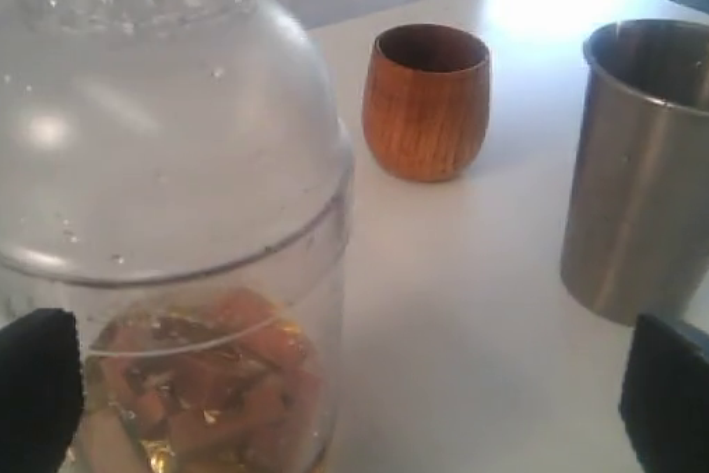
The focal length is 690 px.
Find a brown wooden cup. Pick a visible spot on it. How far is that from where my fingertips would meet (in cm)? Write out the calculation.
Where the fingertips would meet: pixel (352, 349), depth ≈ 12.0 cm
Brown wooden cup: pixel (427, 91), depth ≈ 37.4 cm
Forward = object depth - fingertip depth = 37.4 - 12.0 = 25.4 cm
Right of the fingertips ≈ 4.4 cm
Down from the fingertips ≈ -7.2 cm
Total distance = √(forward² + right² + down²) = √(25.4² + 4.4² + (-7.2)²) = 26.8 cm
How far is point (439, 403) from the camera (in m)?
0.287
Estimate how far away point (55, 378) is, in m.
0.108
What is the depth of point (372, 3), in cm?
69.3
